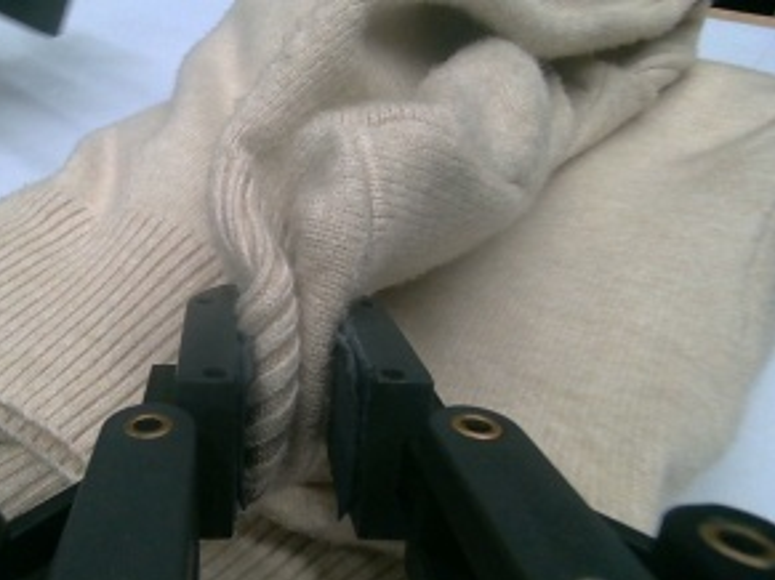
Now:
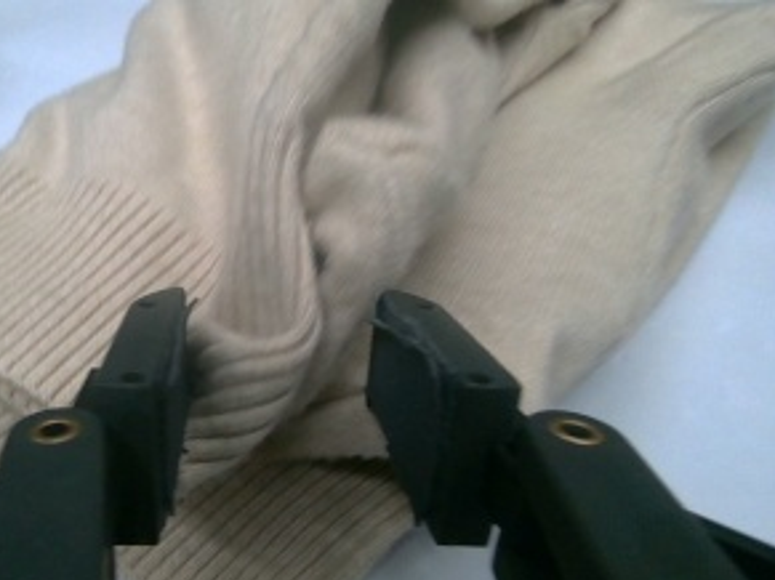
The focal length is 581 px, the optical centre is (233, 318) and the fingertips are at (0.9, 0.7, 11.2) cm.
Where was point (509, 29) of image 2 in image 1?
[575, 82]
